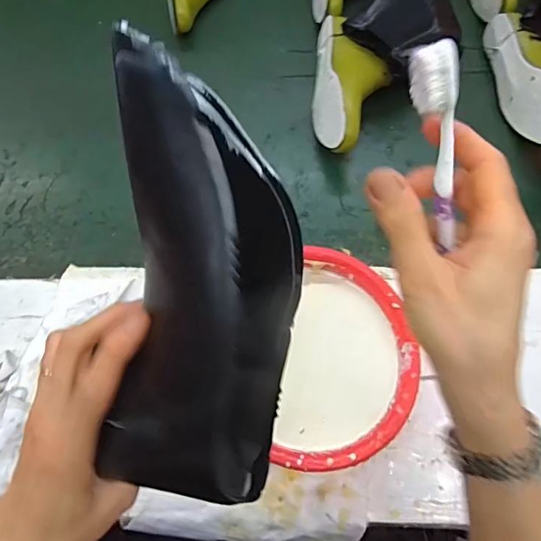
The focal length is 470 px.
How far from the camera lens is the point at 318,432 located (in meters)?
0.425

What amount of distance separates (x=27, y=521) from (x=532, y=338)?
0.481 metres

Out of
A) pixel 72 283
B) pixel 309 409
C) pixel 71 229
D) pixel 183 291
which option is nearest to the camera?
pixel 183 291

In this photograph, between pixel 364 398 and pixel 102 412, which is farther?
pixel 364 398

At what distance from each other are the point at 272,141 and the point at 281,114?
62 millimetres

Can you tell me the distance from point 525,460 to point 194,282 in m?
0.187

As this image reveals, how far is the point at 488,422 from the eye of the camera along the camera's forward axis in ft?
0.817

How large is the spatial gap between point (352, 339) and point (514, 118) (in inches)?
17.04

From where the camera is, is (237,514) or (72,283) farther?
(72,283)

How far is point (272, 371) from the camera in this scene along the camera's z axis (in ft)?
0.874

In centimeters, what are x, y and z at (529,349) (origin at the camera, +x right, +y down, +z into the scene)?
(26.7, 7.9, 51.6)

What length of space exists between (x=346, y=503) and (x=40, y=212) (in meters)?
0.498

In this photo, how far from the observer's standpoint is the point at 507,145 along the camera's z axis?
67.2 centimetres

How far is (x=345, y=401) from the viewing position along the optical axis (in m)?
0.436

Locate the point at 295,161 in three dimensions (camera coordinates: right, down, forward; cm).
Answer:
(3.4, -15.2, 63.7)

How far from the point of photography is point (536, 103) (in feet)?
2.021

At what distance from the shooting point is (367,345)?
0.448 meters

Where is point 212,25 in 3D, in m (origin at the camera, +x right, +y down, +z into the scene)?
(-0.099, -0.423, 0.757)

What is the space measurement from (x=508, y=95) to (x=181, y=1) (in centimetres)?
51.1

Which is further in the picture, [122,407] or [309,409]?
[309,409]

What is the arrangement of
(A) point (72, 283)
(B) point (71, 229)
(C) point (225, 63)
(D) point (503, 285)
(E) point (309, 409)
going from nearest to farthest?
(D) point (503, 285)
(E) point (309, 409)
(A) point (72, 283)
(B) point (71, 229)
(C) point (225, 63)

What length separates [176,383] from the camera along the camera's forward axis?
0.720 feet

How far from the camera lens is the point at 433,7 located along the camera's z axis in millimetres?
643
